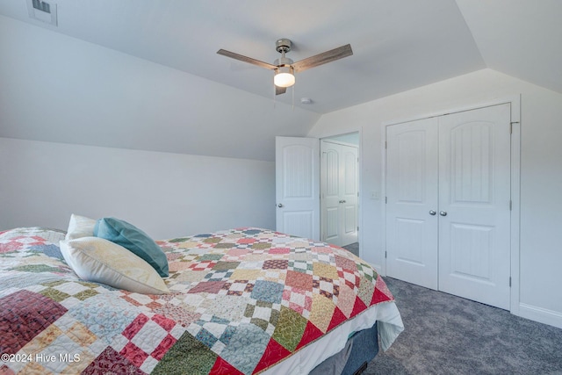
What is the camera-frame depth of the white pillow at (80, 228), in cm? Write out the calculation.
Opposite edges: (67, 227), (93, 233)
True size parallel to the image plane: about 15.5 cm
Size in the image = sqrt((93 - 67)^2 + (233 - 227)^2) = 27 px
Focal length: about 250 px
Depth = focal length * true size / size in the image = 250 * 15.5 / 27 = 143.5 cm
